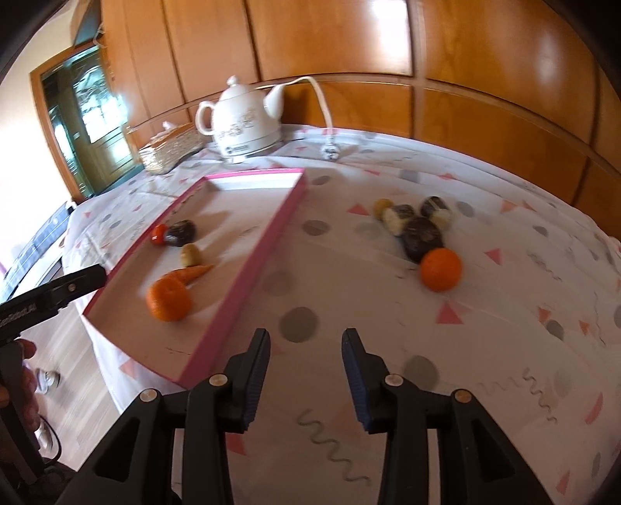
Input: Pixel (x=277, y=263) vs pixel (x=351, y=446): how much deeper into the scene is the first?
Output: 114 mm
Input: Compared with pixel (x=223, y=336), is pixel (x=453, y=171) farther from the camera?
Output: yes
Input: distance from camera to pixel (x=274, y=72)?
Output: 422 mm
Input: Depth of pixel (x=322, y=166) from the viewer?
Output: 358 mm
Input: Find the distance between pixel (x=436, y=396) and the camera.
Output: 69 mm
